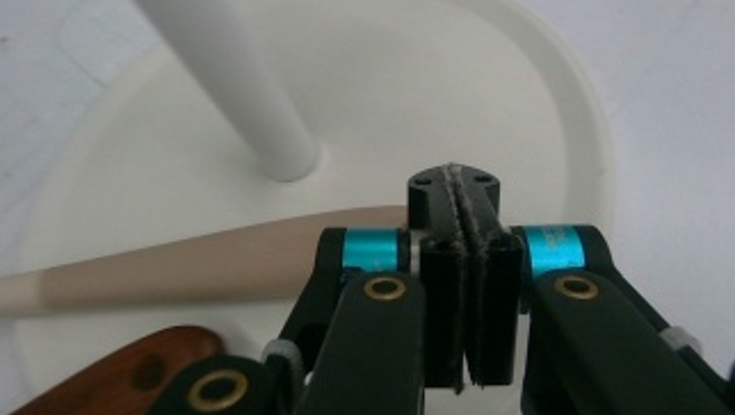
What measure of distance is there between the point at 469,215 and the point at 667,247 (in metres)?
0.09

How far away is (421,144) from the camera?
6.46 inches

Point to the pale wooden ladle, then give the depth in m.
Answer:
[163, 265], 0.149 m

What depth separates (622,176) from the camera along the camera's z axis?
153mm

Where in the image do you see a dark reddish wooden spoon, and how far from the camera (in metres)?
(85, 397), 0.133 metres

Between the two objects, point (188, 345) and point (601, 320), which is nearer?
point (601, 320)

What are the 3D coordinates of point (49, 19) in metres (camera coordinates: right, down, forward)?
(-0.178, -0.106, 0.284)

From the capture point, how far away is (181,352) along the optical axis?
131 mm

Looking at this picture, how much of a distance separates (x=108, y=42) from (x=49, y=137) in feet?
0.20

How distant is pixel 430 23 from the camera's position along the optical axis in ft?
0.62

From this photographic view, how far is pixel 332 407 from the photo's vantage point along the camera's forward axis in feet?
0.17

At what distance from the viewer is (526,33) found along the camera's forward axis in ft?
0.58

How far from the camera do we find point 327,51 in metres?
0.20

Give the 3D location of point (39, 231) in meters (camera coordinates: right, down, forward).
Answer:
(-0.119, 0.009, 0.188)

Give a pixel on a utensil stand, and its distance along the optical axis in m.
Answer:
(450, 64), 0.178 m

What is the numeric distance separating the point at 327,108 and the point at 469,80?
52 millimetres

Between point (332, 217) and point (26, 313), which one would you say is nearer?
point (332, 217)

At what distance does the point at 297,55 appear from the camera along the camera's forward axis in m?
0.20

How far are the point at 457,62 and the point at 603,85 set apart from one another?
2.09 inches

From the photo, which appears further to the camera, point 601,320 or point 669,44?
point 669,44
